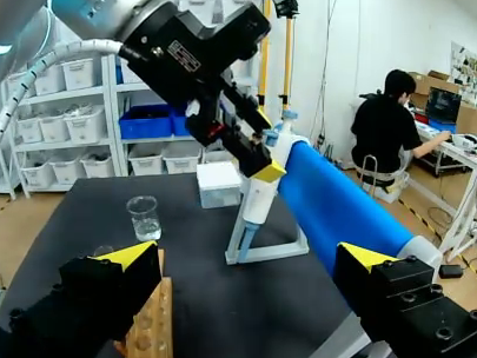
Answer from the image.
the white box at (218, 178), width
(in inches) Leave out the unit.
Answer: 4.0
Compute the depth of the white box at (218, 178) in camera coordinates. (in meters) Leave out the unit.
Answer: 0.628
